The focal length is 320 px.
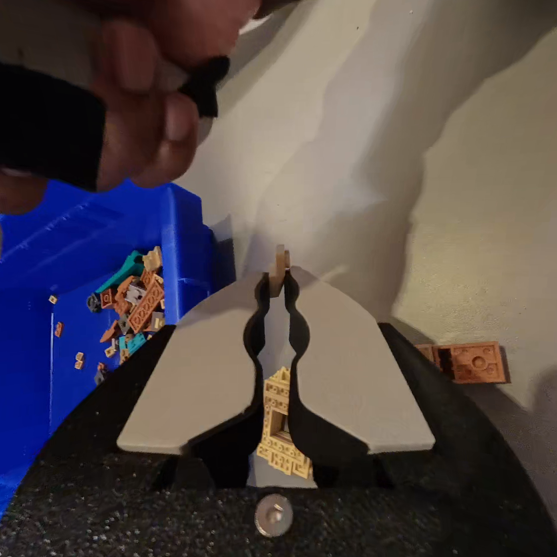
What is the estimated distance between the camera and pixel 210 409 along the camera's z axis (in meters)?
0.069

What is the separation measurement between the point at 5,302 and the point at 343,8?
0.414 metres

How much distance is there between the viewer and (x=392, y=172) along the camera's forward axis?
7.21 inches

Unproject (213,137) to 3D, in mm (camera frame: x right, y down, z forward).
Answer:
(-53, -114, 269)

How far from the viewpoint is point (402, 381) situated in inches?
2.98

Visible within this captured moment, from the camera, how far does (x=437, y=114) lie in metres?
0.174

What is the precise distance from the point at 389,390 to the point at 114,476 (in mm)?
59

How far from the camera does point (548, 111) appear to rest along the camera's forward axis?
14.8cm

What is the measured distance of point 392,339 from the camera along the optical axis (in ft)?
0.292

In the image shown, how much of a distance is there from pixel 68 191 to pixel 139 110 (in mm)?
138

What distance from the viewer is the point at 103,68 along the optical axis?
8.8cm

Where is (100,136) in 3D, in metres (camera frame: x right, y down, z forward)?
(-0.044, -0.035, 0.081)

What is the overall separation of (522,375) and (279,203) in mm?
164

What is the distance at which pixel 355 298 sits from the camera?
7.23 inches

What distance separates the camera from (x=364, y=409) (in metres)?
0.069

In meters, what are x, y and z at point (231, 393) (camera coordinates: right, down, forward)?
(-0.011, 0.027, 0.073)
